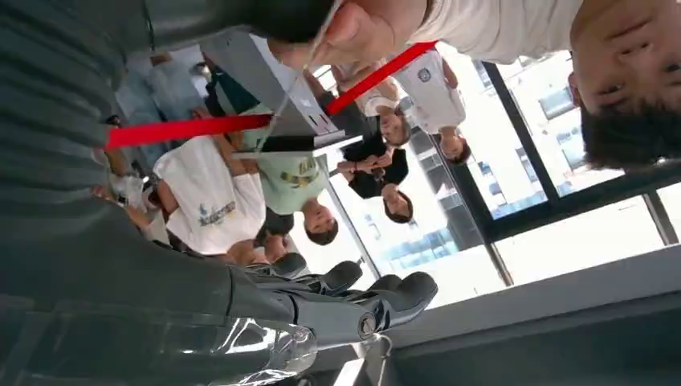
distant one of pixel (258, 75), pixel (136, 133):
pixel (258, 75)
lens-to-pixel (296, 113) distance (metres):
1.21
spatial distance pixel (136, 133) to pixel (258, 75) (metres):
0.48
